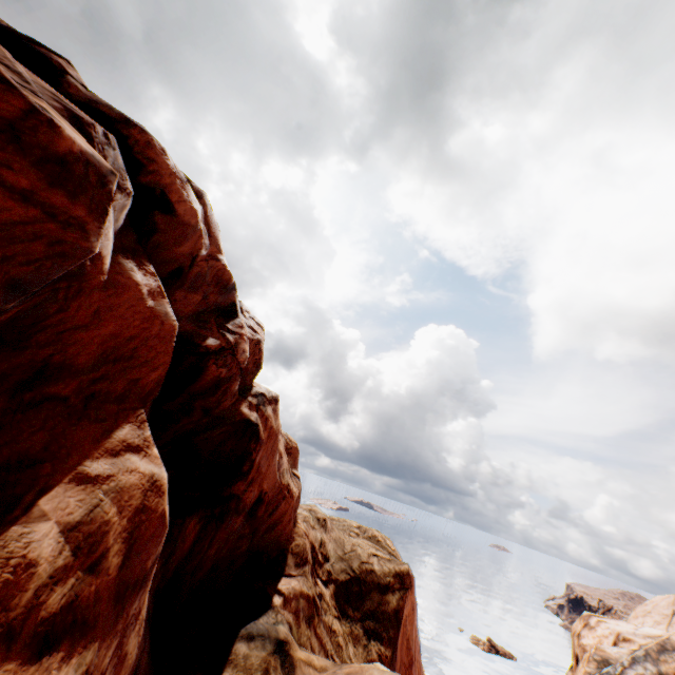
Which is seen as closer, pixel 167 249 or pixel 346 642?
pixel 167 249

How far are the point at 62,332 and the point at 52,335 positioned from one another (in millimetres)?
122

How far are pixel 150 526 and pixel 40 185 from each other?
4788mm

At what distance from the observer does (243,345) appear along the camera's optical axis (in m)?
10.8

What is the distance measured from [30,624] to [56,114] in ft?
15.8

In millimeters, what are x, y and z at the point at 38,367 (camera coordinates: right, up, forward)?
(-3852, -387, 4348)

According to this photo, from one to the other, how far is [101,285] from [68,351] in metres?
1.01

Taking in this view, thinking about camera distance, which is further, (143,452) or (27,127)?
(143,452)

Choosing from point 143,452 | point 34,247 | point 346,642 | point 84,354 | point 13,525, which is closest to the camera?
point 34,247

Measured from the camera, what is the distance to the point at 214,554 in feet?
33.2

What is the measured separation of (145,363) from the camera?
603cm

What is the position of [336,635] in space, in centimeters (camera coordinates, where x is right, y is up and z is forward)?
(-2, -1133, 1284)

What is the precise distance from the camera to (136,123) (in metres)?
6.21

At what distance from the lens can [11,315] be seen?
11.6ft

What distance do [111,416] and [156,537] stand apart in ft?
6.65

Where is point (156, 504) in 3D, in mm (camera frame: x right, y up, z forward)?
(-2891, -2672, 5395)

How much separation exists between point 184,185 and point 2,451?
5614 millimetres

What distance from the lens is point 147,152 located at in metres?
6.18

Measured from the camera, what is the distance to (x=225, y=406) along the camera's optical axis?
10.1 m

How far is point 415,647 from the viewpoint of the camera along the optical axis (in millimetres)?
16469

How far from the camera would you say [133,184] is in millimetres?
6156

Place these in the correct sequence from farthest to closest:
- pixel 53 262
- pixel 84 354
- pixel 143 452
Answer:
pixel 143 452 → pixel 84 354 → pixel 53 262

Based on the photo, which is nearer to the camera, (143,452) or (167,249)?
(143,452)
